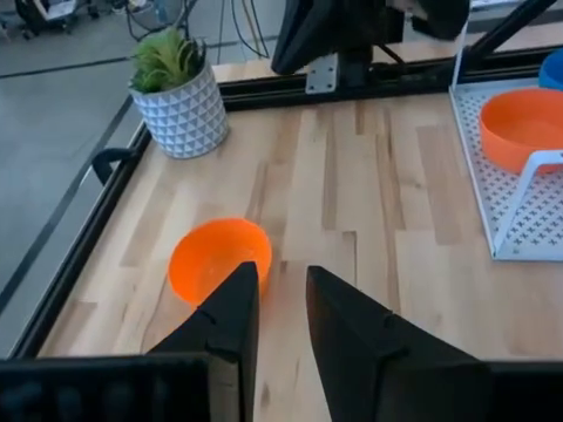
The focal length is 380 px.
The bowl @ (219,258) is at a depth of 0.47 metres.
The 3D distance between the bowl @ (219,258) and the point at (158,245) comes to 0.10 metres.
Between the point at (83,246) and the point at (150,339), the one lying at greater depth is the point at (83,246).
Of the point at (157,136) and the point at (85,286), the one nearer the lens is the point at (85,286).
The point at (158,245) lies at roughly 0.50 metres from the camera.
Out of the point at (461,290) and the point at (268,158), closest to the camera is the point at (461,290).
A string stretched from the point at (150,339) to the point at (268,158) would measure 0.31 metres.
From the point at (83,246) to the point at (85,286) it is 0.06 metres.
